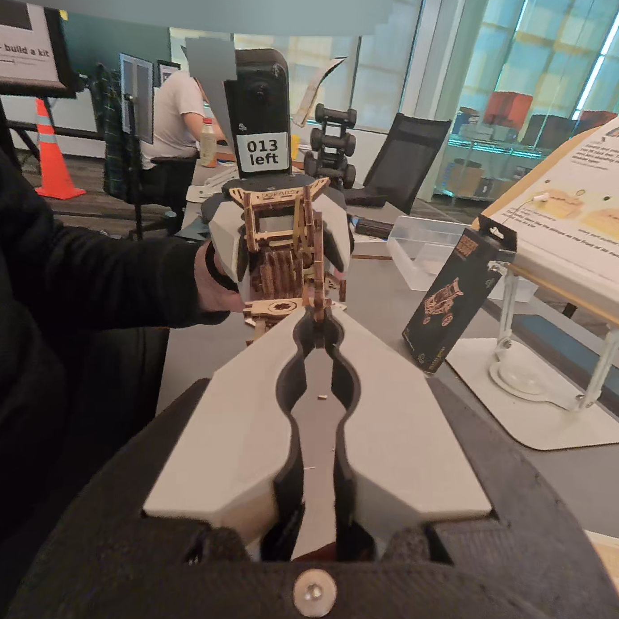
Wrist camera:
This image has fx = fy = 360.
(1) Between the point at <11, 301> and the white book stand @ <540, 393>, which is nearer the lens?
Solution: point at <11, 301>
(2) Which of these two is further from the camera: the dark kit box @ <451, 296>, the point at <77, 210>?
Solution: point at <77, 210>
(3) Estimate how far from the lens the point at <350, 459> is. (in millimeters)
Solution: 70
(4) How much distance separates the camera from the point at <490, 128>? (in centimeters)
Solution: 499.6
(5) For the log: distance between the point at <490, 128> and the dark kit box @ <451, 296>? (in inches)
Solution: 219.2
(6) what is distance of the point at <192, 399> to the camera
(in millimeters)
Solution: 86
